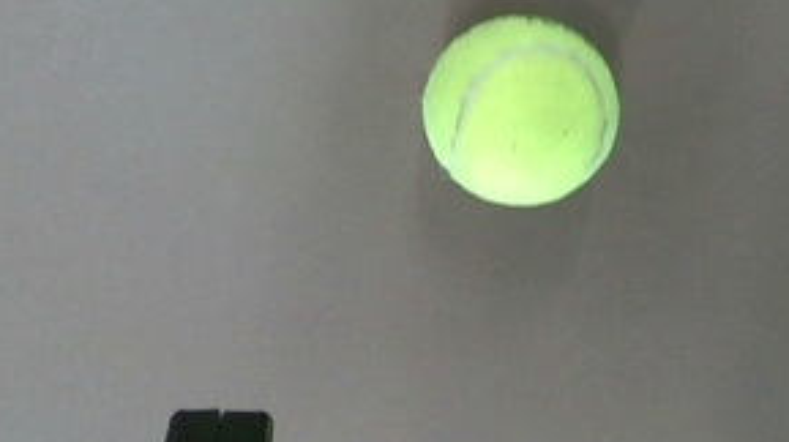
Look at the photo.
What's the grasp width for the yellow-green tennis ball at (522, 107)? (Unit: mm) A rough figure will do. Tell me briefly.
Measured across, the yellow-green tennis ball at (522, 107) comes to 62 millimeters.
